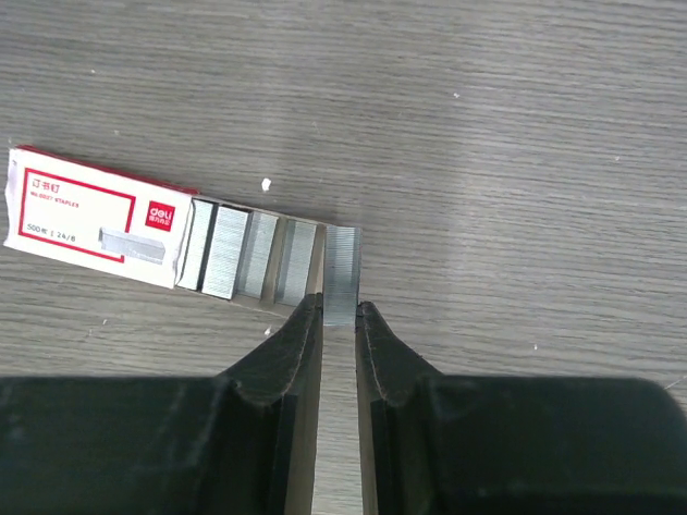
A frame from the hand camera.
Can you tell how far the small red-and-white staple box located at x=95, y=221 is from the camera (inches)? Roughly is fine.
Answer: approx. 6 in
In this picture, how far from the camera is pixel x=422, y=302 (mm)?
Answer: approx. 180 mm
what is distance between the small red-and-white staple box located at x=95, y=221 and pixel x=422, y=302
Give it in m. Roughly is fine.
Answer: approx. 0.13 m
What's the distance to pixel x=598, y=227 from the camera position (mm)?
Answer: approx. 173 mm
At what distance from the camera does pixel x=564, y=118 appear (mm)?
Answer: approx. 165 mm
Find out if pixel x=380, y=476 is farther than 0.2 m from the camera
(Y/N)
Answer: N
